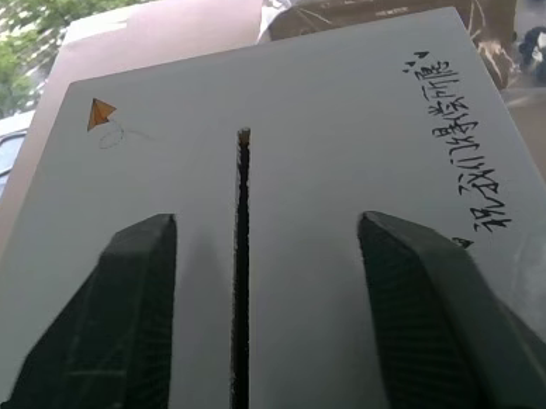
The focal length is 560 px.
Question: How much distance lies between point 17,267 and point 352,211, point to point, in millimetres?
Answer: 80 mm

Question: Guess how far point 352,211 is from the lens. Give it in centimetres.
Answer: 12.0 cm

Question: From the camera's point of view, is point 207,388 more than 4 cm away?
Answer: yes

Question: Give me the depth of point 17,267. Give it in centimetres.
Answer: 12.9 cm

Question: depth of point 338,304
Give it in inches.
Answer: 4.1 in

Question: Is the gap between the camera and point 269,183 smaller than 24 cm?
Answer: yes

